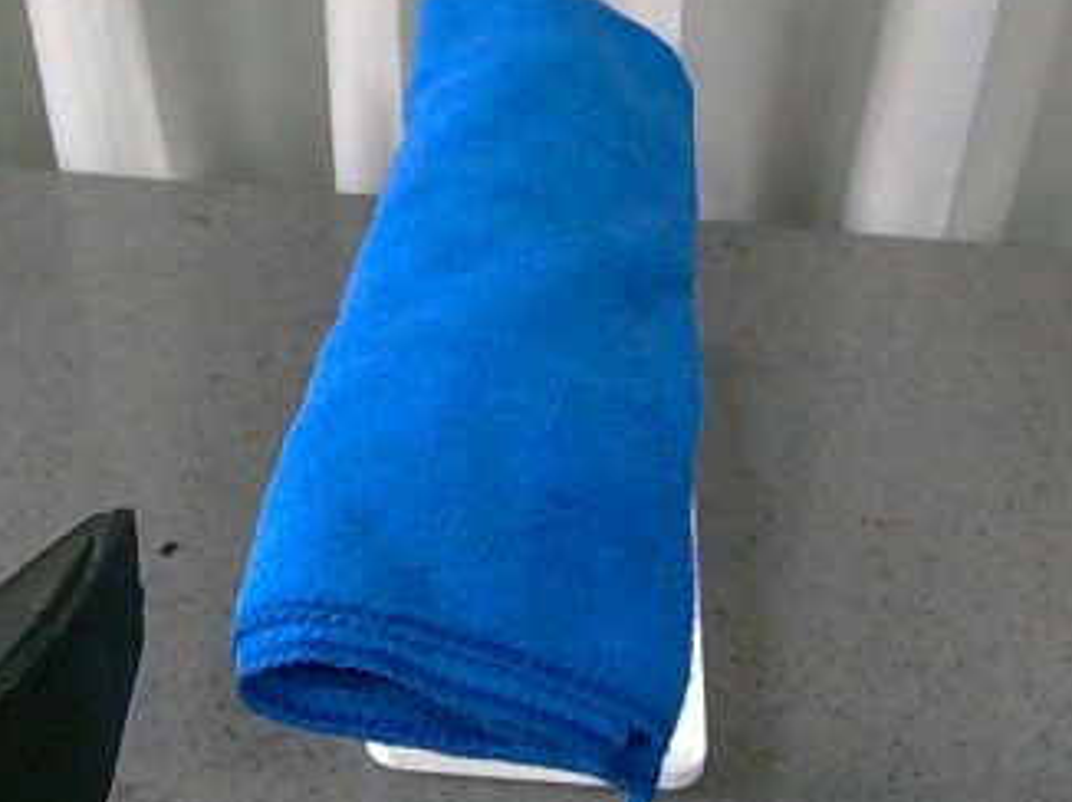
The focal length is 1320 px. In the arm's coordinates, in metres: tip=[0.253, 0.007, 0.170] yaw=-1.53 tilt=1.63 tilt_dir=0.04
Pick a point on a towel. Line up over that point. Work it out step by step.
Towel: at (468, 570)
Spot straight below the gripper: below the picture
Error right in the picture ≈ -0.021 m
Error up in the picture ≈ 0.139 m
Picture right, in the arm's axes = (cos(yaw), sin(yaw)) = (cos(-1.53), sin(-1.53)) = (0.041, -0.999)
Picture up, in the arm's axes = (-sin(yaw), cos(yaw)) = (0.999, 0.041)
Move = error right × picture right + error up × picture up = -0.021 × (0.041, -0.999) + 0.139 × (0.999, 0.041) = (0.138, 0.027) m
Goal = tip + move = (0.253, 0.007) + (0.138, 0.027) = (0.391, 0.034) m
Distance to move = √(0.138² + 0.027²) = 0.141 m
Already lined up (within 0.02 m)? 0.141 ≥ 0.02, so no
